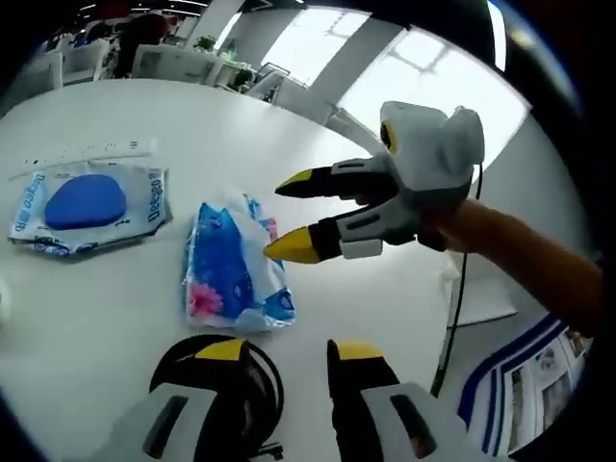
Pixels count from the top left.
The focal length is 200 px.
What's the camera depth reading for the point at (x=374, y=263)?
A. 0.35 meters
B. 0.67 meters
A.
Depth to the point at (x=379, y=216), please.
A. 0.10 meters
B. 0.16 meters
B.
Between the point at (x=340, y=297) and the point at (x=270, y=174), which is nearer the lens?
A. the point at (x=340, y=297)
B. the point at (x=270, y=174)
A.
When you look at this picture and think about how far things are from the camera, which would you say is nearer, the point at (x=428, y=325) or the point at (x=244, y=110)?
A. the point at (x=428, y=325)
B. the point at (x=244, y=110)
A.
